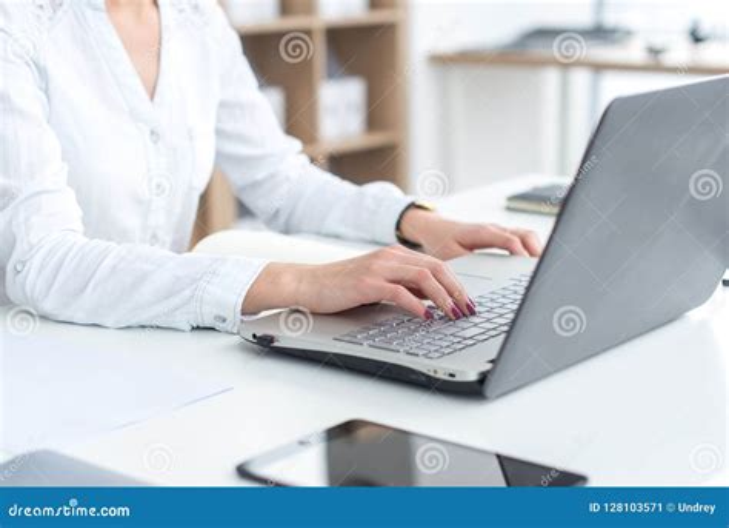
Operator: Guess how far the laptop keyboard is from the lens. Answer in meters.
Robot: 1.52 m.
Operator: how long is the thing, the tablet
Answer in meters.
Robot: 0.24 m.
